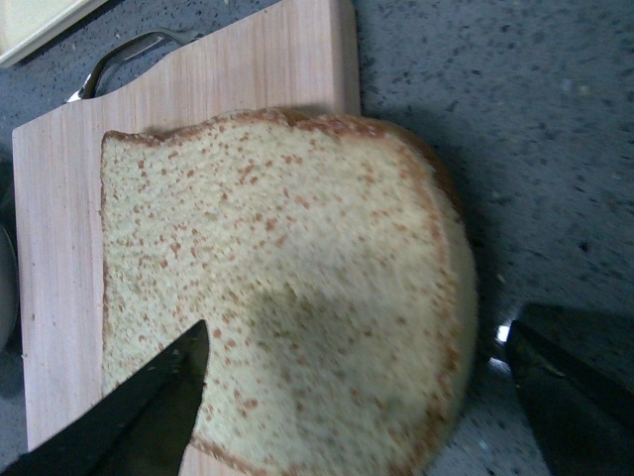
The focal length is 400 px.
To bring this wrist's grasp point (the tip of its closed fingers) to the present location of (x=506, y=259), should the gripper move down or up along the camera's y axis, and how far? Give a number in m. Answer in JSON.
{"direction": "up", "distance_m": 0.018}

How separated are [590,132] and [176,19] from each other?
6.73 inches

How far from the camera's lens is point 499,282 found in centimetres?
10.5

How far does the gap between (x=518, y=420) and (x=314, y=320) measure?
0.060 m

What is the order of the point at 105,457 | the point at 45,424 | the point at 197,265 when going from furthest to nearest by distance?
the point at 45,424
the point at 197,265
the point at 105,457

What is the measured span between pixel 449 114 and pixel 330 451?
9.7 cm

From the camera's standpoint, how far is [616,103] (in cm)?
9.0

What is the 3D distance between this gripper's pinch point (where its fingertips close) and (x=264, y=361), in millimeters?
28

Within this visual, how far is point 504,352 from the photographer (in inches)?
4.01

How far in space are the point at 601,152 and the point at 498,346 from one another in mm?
54

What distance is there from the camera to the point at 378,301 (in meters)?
0.092

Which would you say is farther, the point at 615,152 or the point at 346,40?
the point at 346,40

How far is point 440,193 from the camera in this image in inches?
3.42

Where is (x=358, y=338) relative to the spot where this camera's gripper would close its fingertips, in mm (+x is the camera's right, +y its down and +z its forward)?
(2, 1, -5)

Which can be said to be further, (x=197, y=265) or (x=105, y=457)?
(x=197, y=265)

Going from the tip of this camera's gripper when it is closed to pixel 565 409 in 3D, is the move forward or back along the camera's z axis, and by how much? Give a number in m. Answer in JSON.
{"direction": "back", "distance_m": 0.023}

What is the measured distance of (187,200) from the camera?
0.130 meters

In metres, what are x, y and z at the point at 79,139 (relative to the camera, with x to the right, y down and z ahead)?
(-0.120, -0.052, 0.198)

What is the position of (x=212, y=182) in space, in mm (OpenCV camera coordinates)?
(-33, -19, 123)

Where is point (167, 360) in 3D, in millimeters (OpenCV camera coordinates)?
(-31, 25, 82)

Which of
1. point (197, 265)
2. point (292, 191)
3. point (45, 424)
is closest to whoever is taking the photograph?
point (292, 191)

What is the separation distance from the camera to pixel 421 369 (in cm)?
8.7

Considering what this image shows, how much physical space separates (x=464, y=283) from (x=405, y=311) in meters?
0.014

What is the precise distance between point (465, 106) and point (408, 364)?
0.233 ft

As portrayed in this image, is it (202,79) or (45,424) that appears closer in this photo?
(202,79)

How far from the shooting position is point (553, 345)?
89mm

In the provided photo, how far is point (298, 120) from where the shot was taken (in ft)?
0.347
